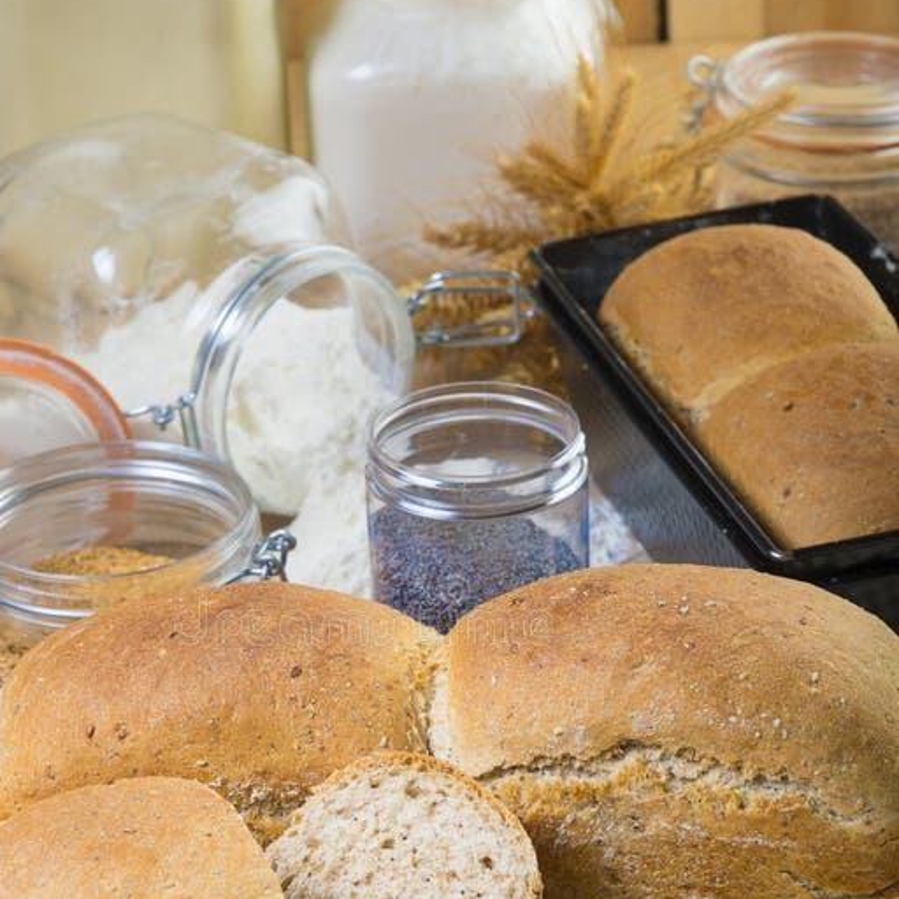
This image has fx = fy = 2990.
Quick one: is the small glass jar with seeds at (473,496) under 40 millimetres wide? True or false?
false

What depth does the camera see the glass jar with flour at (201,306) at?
1284 millimetres

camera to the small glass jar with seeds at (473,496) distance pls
1115 millimetres

